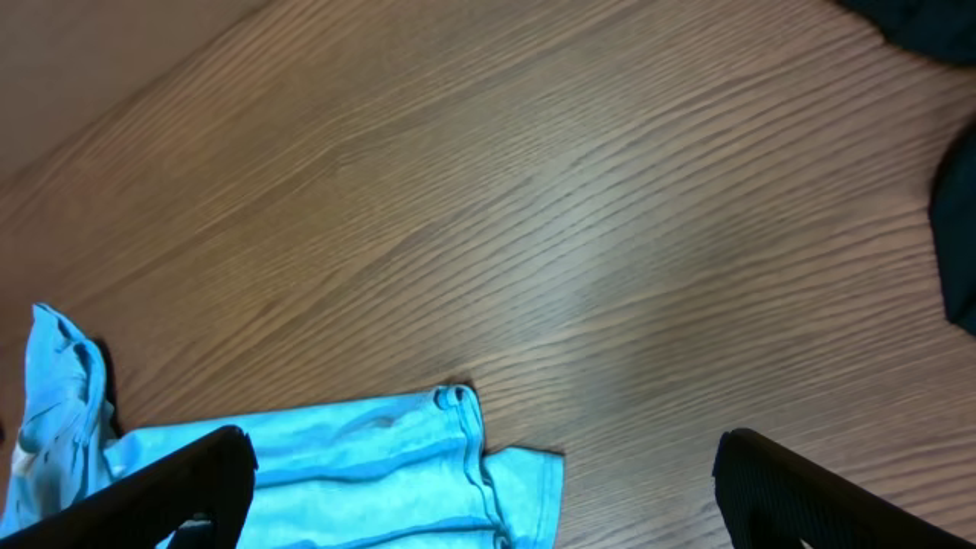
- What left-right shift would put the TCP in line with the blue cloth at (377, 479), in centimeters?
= left: 9.4
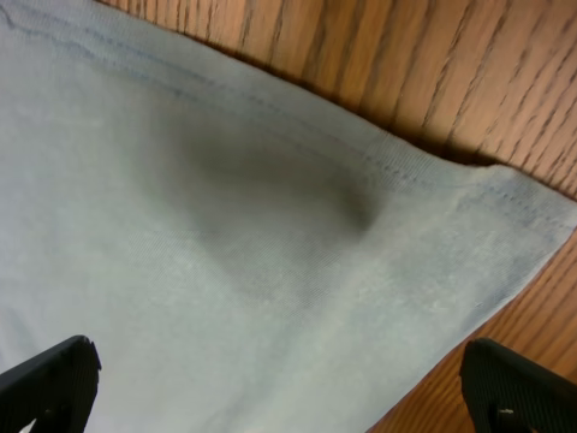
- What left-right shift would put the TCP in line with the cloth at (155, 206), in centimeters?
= left: 4.7
